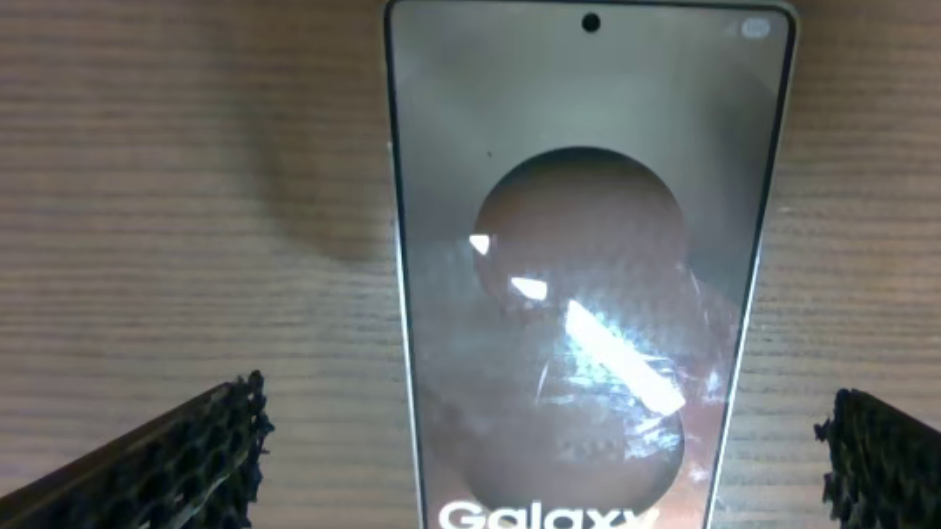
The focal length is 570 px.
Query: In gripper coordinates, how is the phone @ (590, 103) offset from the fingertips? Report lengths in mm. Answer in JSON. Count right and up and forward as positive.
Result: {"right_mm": 7, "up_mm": 44, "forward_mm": 38}
